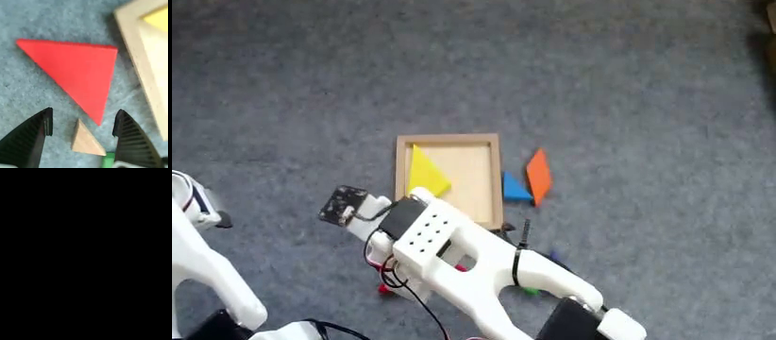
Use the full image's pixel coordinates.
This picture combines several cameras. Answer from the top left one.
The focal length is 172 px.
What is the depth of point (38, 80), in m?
0.137
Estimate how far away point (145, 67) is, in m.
0.120
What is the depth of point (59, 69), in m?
0.120
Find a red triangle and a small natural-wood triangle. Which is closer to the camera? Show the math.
Red triangle: pixel (78, 70), depth: about 11.9 cm
Small natural-wood triangle: pixel (86, 142), depth: about 15.6 cm
Compare the depths: 11.9 < 15.6
Closer: red triangle
